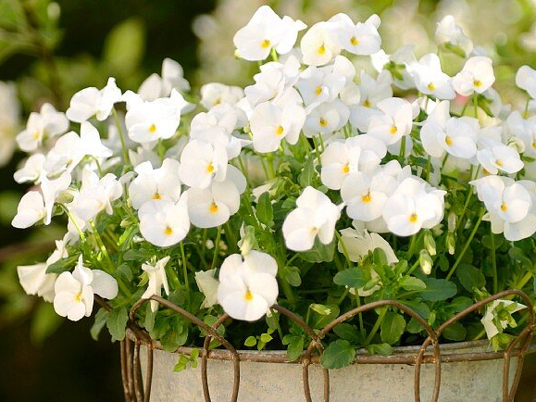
What is the true 3D distance from the white viola flower @ 247,284 to the surface at 157,378? Round it.
15 cm
How far away does the white viola flower @ 247,284 sit from the point where this was shot? Round it.
100 cm
How far is the surface at 415,292 located from the surface at 231,200? Round it.
12 cm
Quick one: depth of the surface at 272,97? Round it.
107 cm
